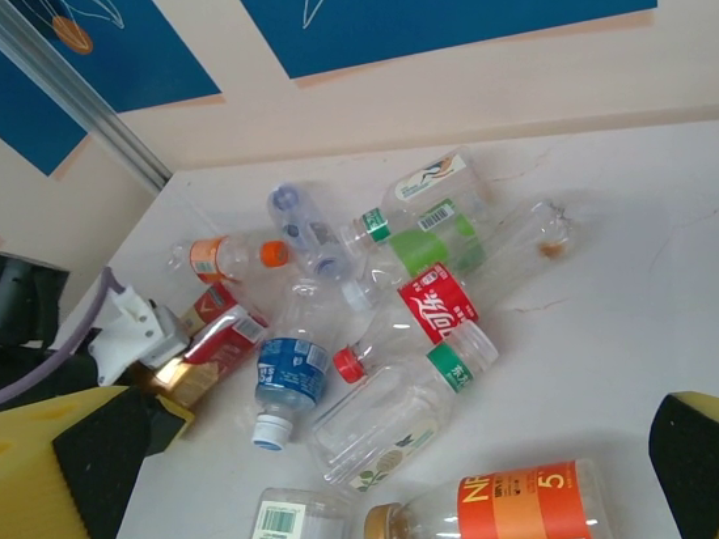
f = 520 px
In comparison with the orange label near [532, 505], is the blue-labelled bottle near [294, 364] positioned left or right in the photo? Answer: left
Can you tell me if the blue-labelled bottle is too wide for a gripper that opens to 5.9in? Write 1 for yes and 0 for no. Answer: 0
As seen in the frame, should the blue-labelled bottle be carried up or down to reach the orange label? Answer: down
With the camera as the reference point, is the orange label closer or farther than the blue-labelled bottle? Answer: closer
